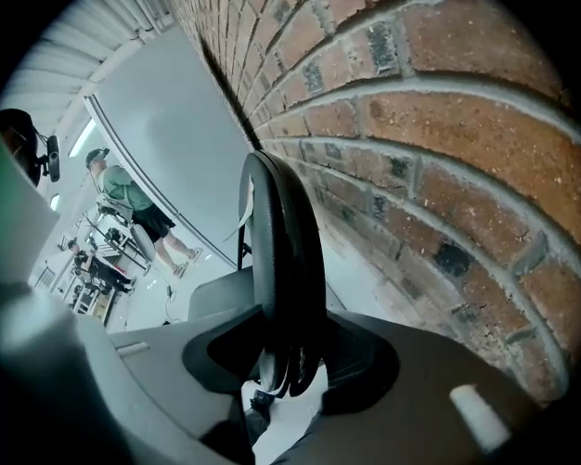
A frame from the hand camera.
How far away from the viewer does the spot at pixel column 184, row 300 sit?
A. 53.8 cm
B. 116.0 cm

B

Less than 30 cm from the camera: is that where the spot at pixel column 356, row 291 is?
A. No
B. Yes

A

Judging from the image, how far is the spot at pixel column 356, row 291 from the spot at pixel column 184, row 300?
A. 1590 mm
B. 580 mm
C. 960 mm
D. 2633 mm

A

